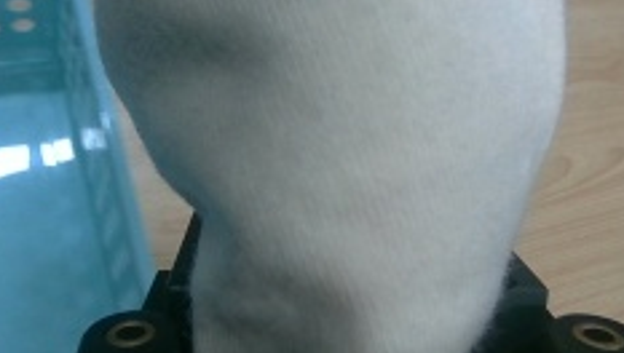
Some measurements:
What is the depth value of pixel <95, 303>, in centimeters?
About 25.2 cm.
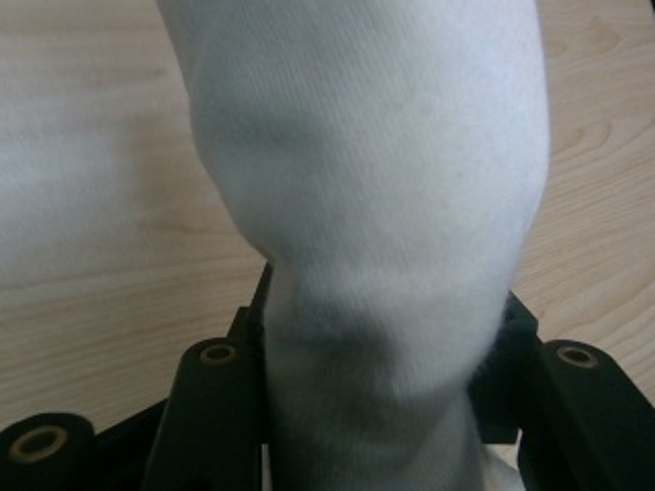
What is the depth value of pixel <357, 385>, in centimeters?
About 6.6 cm.
